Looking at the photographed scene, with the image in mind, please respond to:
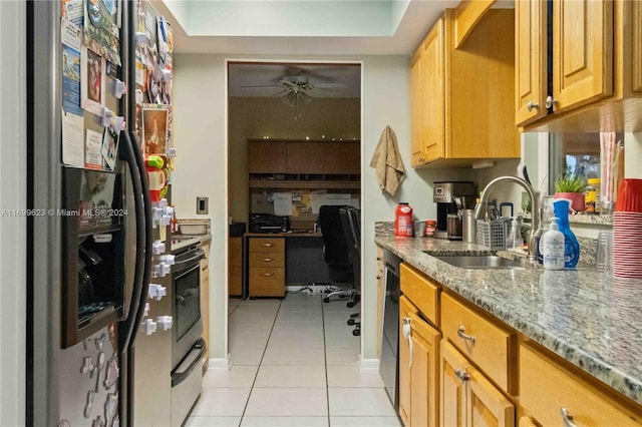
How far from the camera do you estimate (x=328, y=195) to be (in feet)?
19.3

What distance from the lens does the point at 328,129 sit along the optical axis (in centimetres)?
588

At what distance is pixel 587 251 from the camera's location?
5.31ft

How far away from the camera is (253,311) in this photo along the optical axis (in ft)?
14.8

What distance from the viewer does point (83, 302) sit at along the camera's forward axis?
43.1 inches

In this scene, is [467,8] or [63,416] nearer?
[63,416]

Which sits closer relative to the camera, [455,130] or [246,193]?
[455,130]

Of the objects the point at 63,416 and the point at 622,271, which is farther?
the point at 622,271

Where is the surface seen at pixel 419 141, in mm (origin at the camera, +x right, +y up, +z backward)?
(654, 474, -2809)

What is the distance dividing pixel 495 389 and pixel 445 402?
42cm

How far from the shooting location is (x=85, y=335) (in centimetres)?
103

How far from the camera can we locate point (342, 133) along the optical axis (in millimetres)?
5879

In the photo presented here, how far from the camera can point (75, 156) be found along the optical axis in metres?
0.99

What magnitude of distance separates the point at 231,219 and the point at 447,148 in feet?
12.0

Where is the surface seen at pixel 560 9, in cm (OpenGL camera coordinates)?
(73, 62, -129)

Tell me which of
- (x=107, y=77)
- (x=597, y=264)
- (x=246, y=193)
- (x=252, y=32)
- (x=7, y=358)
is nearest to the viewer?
(x=7, y=358)

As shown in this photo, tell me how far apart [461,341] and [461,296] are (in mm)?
162

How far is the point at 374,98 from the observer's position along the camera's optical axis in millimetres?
3033

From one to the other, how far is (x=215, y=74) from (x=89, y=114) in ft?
6.76

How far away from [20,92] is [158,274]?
3.03 ft

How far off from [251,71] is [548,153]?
11.1 ft

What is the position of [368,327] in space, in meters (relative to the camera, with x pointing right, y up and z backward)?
(0.34, -0.81, -3.01)

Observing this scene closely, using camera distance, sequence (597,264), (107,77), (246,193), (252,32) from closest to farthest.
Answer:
(107,77) < (597,264) < (252,32) < (246,193)
